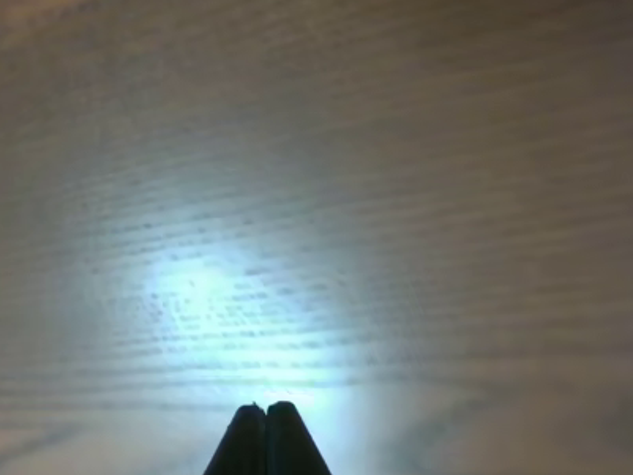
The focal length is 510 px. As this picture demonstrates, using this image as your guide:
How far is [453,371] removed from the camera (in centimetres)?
21.4

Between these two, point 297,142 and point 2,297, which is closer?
point 297,142

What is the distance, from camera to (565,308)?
0.202 meters

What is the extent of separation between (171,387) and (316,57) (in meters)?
0.152

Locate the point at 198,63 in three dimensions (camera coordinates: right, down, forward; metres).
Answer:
(-0.041, -0.060, 0.174)

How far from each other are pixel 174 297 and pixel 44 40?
107 mm

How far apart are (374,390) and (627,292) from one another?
0.331 feet

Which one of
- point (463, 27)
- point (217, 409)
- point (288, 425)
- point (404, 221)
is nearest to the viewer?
point (288, 425)

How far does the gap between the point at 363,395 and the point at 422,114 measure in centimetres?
11.8

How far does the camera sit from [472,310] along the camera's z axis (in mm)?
203

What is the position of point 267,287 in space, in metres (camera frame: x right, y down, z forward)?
(-0.020, 0.020, 0.204)

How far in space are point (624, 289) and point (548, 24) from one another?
0.323 ft

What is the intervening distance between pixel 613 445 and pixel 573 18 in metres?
0.170

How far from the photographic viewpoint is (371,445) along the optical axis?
9.07 inches

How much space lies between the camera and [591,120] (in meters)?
0.177

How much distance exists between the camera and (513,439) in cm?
22.5

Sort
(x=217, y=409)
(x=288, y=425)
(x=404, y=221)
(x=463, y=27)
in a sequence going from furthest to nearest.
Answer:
(x=217, y=409) → (x=404, y=221) → (x=463, y=27) → (x=288, y=425)

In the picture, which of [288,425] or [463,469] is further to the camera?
[463,469]

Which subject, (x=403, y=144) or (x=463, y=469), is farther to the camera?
(x=463, y=469)

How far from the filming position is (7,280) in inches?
8.18

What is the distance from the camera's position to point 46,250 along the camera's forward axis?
0.662 feet

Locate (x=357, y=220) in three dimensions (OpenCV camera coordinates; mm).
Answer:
(14, -6, 192)

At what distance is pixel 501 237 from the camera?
19.2cm
